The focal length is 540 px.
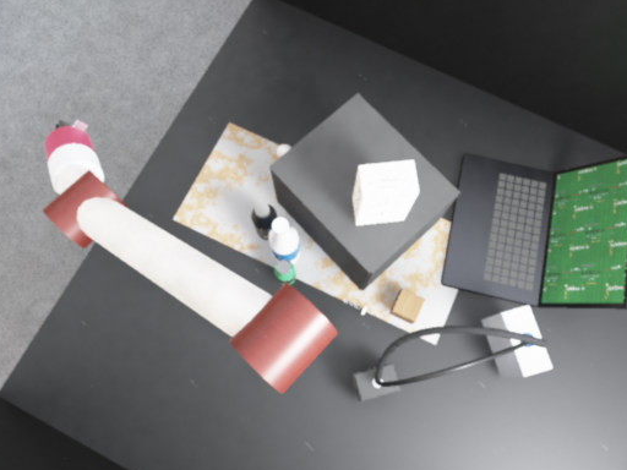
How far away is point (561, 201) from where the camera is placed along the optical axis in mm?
1238

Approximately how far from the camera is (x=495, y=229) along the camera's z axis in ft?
4.092

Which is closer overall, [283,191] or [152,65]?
[283,191]

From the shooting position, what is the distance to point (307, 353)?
0.525 m

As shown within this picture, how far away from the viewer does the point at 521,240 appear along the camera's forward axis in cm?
124.0

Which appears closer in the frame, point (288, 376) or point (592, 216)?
point (288, 376)

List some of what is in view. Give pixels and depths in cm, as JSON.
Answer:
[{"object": "laptop", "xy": [545, 233], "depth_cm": 124.5}, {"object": "box", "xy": [385, 191], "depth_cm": 88.7}, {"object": "bottle", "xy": [284, 241], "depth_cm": 107.9}]

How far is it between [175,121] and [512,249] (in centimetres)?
85.7

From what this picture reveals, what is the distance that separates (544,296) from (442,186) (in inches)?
14.55

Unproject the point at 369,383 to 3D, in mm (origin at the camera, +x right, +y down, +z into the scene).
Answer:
(112, 296, 1084)

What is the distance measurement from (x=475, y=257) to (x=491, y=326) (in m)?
0.165

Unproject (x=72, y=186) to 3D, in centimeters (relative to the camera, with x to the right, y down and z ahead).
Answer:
(-31.9, -6.4, 73.0)

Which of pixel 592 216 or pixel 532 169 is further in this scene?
pixel 532 169

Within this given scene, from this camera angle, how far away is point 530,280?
1.216 meters

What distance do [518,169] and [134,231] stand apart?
95.7cm

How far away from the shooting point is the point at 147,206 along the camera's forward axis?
1.281 m

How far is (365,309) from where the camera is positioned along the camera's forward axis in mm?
1197

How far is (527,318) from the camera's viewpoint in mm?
1069
